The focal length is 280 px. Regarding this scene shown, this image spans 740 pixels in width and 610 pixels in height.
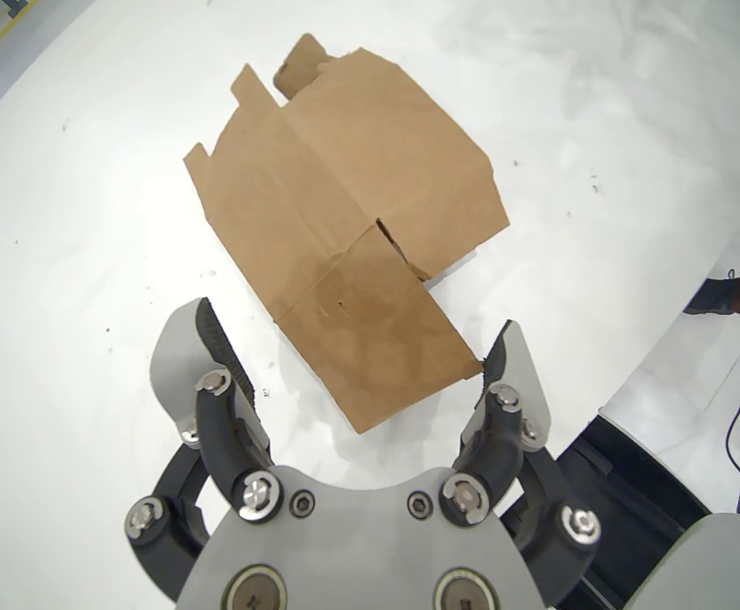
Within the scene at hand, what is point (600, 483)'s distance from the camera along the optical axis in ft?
1.586

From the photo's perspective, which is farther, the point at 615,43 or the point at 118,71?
the point at 118,71

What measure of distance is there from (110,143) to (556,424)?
391mm

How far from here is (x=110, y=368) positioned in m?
0.192

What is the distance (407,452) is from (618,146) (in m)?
0.250

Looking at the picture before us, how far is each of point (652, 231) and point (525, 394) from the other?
0.175 meters

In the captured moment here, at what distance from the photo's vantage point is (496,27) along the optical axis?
0.196 meters

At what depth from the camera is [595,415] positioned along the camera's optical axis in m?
0.158

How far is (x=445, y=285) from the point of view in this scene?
0.581 ft

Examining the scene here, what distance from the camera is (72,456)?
0.187 m

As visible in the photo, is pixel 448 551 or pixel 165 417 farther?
pixel 165 417

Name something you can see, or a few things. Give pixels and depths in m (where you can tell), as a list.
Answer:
- carton [347,230]
- white worktop [87,172]: 0.214 m

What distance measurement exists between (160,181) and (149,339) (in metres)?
0.122

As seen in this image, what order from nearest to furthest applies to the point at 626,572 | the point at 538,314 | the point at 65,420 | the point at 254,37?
the point at 538,314, the point at 65,420, the point at 254,37, the point at 626,572

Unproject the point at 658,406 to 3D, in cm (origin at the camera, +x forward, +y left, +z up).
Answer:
(42.5, -50.2, -16.1)

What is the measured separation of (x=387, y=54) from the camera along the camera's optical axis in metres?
0.202

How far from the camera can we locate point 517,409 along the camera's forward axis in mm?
85

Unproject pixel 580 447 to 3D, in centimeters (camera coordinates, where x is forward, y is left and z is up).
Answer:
(51.3, -43.1, -26.5)
